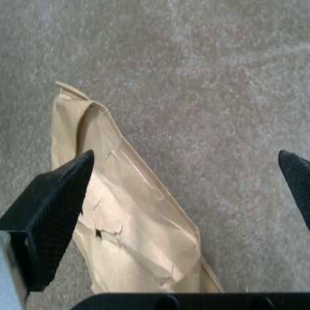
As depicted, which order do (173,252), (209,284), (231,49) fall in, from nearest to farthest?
(173,252) < (209,284) < (231,49)

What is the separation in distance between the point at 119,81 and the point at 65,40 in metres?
0.086

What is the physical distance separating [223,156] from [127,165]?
129mm

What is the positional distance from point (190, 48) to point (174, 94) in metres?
0.061

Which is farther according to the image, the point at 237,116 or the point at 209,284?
the point at 237,116

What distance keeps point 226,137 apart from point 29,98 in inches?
9.39

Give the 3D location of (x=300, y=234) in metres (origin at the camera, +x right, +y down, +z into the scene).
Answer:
(0.166, 0.068, 0.229)

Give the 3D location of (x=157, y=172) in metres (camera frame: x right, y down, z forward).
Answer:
(0.003, 0.015, 0.239)

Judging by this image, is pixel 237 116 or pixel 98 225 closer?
pixel 98 225

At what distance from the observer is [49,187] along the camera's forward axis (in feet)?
0.278

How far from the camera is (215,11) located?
308 mm

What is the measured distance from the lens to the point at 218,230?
227 mm

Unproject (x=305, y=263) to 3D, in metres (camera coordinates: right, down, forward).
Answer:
(0.166, 0.090, 0.221)

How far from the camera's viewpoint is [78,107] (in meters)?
0.176

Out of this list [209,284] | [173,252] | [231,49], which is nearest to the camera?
[173,252]

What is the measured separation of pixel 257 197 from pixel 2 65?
0.329 meters

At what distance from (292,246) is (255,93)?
148 mm

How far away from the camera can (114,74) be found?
0.888 ft

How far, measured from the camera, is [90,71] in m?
0.270

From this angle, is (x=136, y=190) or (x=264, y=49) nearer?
(x=136, y=190)

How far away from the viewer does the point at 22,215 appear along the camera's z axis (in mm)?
74

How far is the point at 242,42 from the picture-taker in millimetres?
295

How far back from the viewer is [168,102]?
0.862 feet
